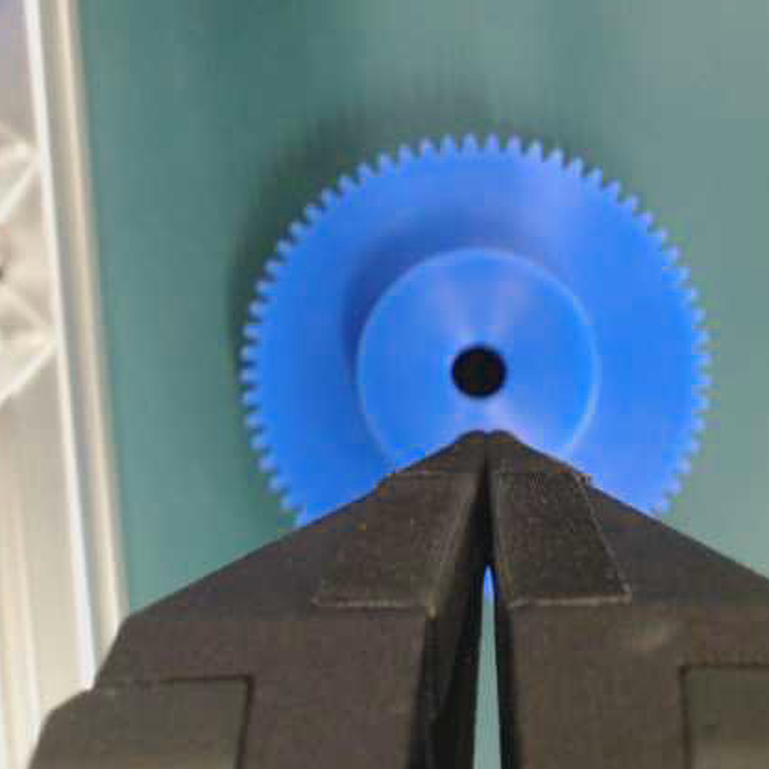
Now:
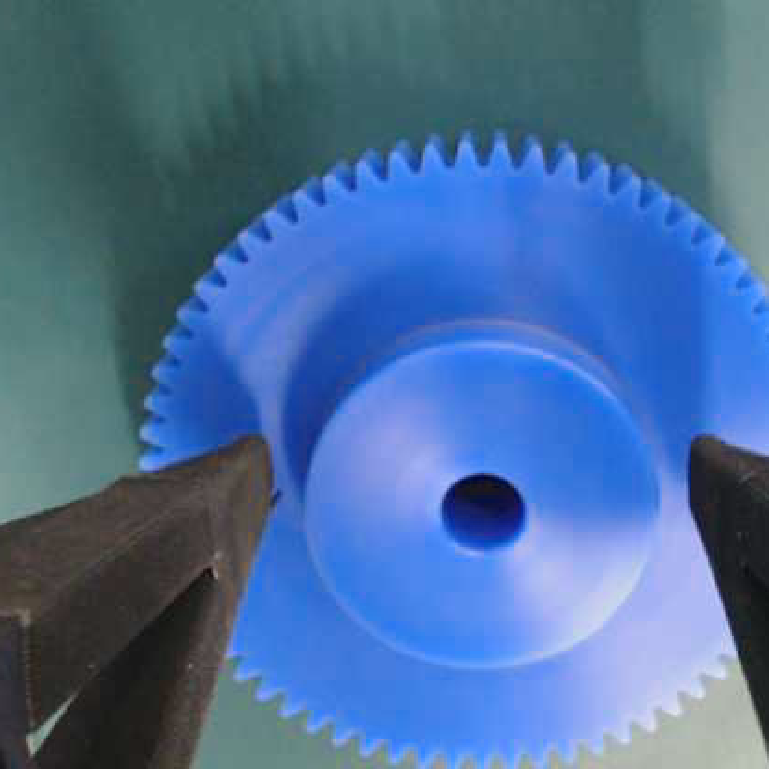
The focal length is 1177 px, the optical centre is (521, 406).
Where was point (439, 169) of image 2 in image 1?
[454, 155]
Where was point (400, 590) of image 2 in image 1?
[420, 427]
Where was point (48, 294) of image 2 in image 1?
[186, 251]
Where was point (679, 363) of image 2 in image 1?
[610, 282]
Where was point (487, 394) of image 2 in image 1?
[483, 287]
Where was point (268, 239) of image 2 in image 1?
[342, 195]
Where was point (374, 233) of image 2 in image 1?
[411, 194]
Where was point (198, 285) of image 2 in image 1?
[295, 226]
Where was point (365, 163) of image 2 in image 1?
[407, 151]
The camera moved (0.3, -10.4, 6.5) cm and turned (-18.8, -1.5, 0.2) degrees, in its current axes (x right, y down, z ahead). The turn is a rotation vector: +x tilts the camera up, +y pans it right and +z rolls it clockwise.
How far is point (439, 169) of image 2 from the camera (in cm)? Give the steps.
Match in image 1: (454, 155)
Lens distortion: small
With the camera's turn undone = (454, 155) rotated by (18.8, 1.5, -0.2) degrees = (476, -296)
Disparity in y = -296 - 169 = -465 px
Pixels from centre = -296 - 406 = -702 px
Depth = (focal length * move down - pixels from centre * move ahead) / disparity = (1177 * (-10.4) - (-702) * 6.5) / (-465) = (-12240.8 - (-4563)) / (-465) = -7677.8 / (-465) = 16.5 cm
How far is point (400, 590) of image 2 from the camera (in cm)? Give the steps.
Match in image 1: (420, 427)
Lens distortion: small
With the camera's turn undone = (420, 427) rotated by (18.8, 1.5, -0.2) degrees = (446, 29)
Disparity in y = 29 - 590 = -561 px
Pixels from centre = 29 - 406 = -377 px
Depth = (focal length * move down - pixels from centre * move ahead) / disparity = (1177 * (-10.4) - (-377) * 6.5) / (-561) = (-12240.8 - (-2450.5)) / (-561) = -9790.3 / (-561) = 17.5 cm
